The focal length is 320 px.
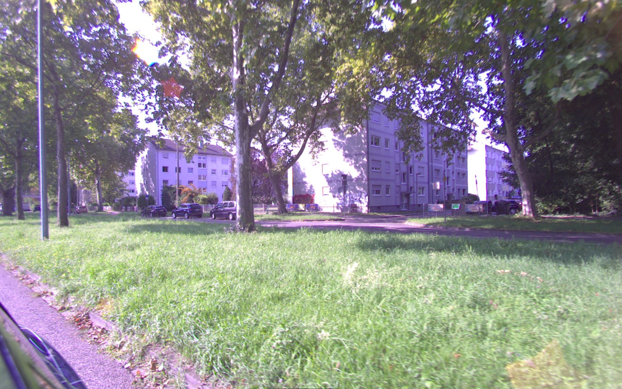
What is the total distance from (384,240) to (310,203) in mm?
33491

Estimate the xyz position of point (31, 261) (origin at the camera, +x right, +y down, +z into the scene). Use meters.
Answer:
(-6.02, 1.45, 7.09)

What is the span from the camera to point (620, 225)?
1443cm

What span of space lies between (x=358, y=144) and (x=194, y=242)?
30360 mm

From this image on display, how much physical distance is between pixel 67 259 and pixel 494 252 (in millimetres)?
8879

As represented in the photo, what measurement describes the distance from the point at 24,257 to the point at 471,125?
2720cm

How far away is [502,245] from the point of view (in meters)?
7.44

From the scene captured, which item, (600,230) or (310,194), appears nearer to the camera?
(600,230)

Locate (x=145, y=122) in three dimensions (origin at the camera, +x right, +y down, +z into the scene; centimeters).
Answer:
(-875, -375, 1766)

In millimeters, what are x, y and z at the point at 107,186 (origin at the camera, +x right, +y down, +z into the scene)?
(-44777, -1469, 72798)

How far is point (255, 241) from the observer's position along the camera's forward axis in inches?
366

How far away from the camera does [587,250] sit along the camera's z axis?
6125mm

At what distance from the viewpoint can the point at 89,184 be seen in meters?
69.0

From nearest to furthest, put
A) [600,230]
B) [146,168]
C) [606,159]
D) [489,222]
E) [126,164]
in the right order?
[600,230]
[489,222]
[606,159]
[126,164]
[146,168]

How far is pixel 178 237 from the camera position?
10.2 meters

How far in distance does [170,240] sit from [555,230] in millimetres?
15722

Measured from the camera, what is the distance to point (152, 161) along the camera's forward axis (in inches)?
2658

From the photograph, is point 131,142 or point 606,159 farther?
point 131,142

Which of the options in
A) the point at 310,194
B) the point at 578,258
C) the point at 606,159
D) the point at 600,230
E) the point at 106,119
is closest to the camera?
the point at 578,258

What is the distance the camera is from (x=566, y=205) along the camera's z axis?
72.8ft

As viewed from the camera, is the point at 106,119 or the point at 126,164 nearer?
the point at 106,119

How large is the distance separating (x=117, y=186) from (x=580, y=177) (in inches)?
3119

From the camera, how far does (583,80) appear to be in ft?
11.0
